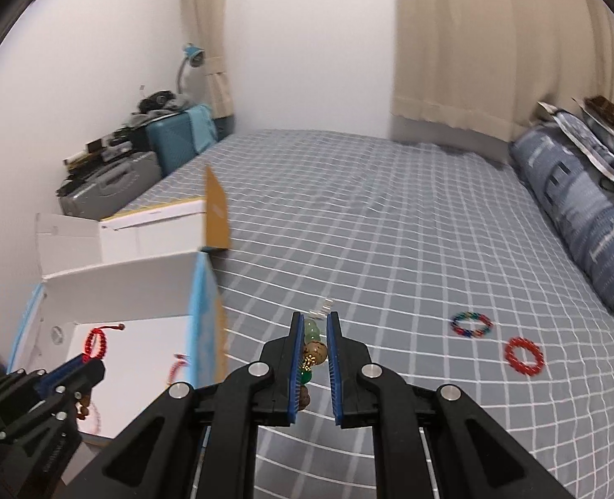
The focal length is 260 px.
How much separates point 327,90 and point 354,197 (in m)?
0.674

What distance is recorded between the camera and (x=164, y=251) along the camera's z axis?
508 millimetres

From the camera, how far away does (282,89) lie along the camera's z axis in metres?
1.089

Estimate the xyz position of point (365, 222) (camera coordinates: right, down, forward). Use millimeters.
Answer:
(141, -65, 600)

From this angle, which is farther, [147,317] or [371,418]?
[147,317]

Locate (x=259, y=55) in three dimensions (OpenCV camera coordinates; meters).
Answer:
(-0.251, -0.979, 1.000)

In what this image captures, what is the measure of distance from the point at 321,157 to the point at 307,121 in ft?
1.119

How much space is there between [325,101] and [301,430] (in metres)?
1.228

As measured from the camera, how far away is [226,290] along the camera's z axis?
0.415 m

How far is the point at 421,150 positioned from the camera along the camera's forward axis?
0.955 m

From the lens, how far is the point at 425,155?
926 millimetres

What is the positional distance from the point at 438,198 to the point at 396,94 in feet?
1.594

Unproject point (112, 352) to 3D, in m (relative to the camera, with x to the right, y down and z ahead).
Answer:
(-0.316, 0.161, 0.299)

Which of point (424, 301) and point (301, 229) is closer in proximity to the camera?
point (424, 301)

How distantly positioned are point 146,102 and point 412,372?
1370 mm

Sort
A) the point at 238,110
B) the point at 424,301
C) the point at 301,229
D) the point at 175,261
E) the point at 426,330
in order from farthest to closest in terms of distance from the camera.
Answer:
the point at 238,110 → the point at 301,229 → the point at 424,301 → the point at 426,330 → the point at 175,261

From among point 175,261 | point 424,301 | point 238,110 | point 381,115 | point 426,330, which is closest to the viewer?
point 175,261

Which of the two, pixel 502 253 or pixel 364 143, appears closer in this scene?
pixel 502 253

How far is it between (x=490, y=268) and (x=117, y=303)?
711 mm

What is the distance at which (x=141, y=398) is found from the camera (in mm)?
250

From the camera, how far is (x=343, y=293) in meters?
0.409

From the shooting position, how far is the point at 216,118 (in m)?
1.150

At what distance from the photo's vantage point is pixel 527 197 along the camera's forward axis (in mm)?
695
